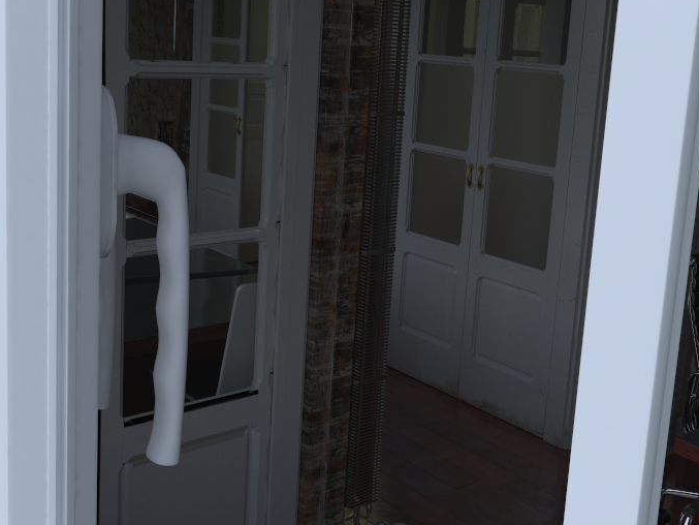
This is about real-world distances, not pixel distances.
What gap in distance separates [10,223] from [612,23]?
351 cm

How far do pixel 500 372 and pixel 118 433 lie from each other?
7.58 feet

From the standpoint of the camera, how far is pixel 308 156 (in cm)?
245

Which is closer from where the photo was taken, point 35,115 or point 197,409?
point 35,115

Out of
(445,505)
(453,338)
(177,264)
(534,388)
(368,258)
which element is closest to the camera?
(177,264)

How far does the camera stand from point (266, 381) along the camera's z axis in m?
2.56

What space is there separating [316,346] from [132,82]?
93cm

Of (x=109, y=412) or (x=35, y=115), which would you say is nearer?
(x=35, y=115)

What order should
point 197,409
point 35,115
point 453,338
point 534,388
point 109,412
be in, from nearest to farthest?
point 35,115
point 109,412
point 197,409
point 534,388
point 453,338

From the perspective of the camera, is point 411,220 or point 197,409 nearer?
point 197,409

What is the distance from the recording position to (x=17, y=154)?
37 centimetres

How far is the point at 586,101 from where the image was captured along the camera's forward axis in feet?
12.0

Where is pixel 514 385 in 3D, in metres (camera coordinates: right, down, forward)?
(0.74, 0.55, 4.17)

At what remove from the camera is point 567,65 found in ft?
12.2

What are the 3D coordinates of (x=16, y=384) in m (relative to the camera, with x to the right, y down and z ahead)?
(-0.14, 0.05, 0.40)

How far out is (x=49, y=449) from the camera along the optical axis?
0.41 metres

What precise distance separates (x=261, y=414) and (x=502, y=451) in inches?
66.0

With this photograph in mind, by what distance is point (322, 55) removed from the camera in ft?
7.95

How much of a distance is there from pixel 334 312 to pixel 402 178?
2.05 m

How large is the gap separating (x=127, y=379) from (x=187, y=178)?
518mm

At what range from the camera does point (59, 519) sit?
43 cm

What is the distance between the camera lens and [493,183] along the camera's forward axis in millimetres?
4133

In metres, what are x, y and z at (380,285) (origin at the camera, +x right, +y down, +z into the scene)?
(0.09, 0.07, 2.69)
